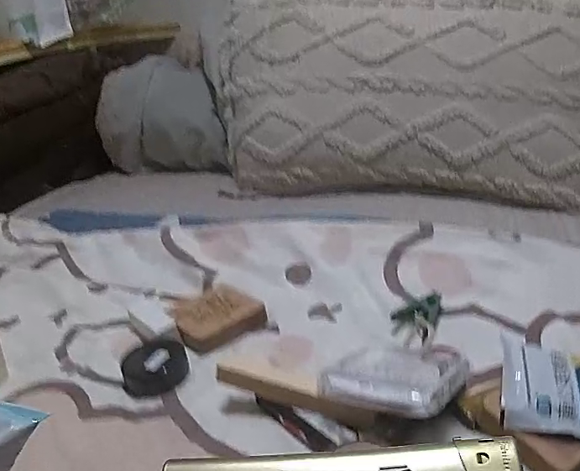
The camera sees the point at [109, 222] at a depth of 25.5 in.
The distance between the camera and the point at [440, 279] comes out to 16.2 in.
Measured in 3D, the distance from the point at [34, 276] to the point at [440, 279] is 16.8 in.
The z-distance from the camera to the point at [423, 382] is 10.1 in.
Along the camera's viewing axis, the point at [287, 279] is 17.9 in out.
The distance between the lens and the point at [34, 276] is 20.9 in.
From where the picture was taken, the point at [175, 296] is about 18.4 in away.
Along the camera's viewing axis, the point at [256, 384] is 11.4 in out.
